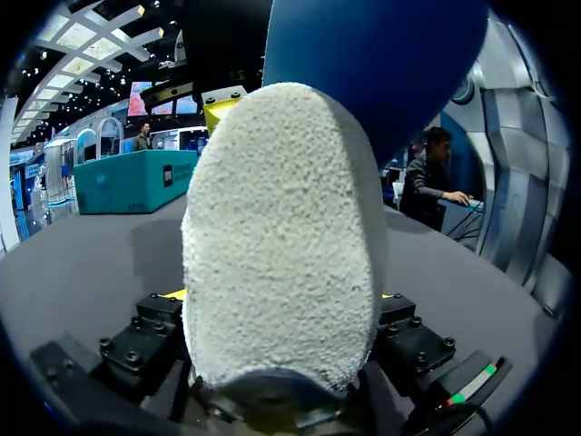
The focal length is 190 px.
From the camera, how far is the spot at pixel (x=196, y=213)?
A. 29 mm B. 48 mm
B. 48 mm
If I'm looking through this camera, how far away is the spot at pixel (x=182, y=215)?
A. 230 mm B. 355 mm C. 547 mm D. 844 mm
B. 355 mm
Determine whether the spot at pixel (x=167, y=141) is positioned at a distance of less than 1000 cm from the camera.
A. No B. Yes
B. Yes
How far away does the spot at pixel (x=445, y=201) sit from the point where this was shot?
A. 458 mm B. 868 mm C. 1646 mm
B. 868 mm
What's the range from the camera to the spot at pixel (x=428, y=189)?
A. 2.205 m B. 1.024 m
B. 1.024 m
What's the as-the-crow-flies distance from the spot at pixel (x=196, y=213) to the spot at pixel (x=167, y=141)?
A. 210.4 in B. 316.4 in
A. 210.4 in
